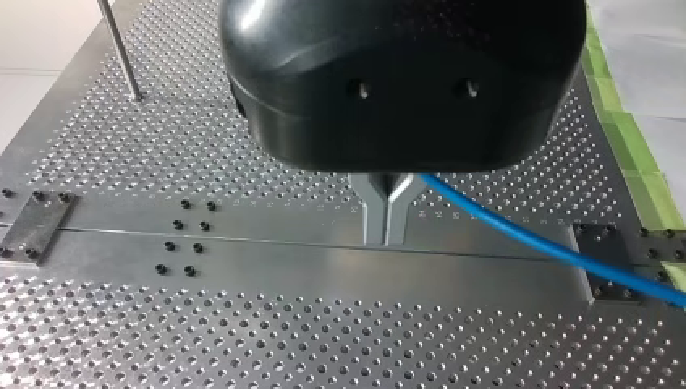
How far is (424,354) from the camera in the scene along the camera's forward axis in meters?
0.465

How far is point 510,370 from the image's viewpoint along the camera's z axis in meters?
0.457

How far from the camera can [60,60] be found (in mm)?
1779

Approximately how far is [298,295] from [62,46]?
1.692 meters

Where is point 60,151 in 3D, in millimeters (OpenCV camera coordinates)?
(-367, -74, 629)

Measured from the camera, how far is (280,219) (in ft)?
1.857

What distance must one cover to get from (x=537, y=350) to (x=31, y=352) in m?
0.474

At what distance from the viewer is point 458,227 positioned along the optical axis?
56.3 centimetres

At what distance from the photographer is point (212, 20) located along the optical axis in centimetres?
84.4

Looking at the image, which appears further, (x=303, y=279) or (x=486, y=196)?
(x=486, y=196)

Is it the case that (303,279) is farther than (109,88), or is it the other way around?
(109,88)

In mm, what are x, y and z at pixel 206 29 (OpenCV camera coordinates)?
(-237, -300, 823)

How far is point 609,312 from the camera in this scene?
0.498 metres

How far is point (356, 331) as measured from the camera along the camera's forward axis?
0.478 metres

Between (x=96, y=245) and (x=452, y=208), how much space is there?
0.402 m

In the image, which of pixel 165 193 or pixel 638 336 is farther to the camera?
pixel 165 193

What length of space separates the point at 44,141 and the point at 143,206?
189 millimetres

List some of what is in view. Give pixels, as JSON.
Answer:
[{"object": "cable", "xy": [518, 239]}]
